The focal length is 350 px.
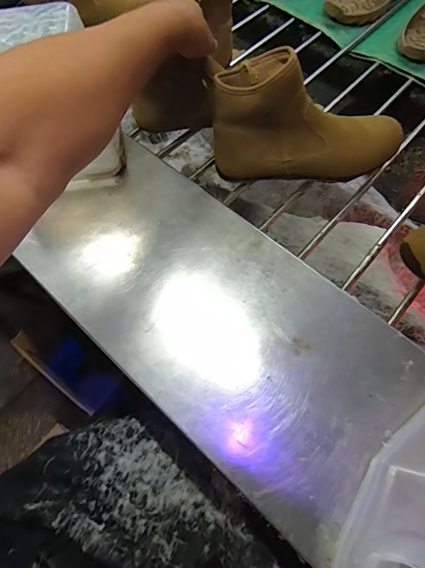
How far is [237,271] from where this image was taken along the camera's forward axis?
1.449 ft

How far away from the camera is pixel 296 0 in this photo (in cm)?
71.8

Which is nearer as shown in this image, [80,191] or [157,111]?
[80,191]

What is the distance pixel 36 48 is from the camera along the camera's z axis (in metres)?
0.260

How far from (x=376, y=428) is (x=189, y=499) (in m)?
0.246

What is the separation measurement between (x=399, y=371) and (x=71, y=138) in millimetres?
395

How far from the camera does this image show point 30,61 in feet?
0.830

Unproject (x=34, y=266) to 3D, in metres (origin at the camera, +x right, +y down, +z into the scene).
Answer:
(-0.225, -0.023, 0.451)

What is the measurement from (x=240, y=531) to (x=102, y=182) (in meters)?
0.462

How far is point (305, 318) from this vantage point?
1.355 feet

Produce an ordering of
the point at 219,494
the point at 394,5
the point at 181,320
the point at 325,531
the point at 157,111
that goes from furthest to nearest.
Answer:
the point at 394,5 → the point at 157,111 → the point at 219,494 → the point at 181,320 → the point at 325,531

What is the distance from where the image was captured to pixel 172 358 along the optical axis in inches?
15.78

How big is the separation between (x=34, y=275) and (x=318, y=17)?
0.750m

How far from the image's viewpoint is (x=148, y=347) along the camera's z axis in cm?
40.8

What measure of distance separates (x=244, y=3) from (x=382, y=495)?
3.012ft

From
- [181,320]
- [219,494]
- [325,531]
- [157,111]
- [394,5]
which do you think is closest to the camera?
[325,531]

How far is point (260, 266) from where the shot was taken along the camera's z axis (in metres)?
0.445

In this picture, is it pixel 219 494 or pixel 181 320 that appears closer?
pixel 181 320

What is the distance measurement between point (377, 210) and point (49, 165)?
0.523 metres

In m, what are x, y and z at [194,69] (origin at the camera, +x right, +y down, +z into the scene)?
(-0.027, -0.318, 0.507)

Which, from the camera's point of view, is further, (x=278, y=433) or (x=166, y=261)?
(x=166, y=261)

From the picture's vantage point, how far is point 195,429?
0.374 metres

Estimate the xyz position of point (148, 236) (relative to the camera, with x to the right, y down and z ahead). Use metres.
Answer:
(-0.086, -0.064, 0.471)
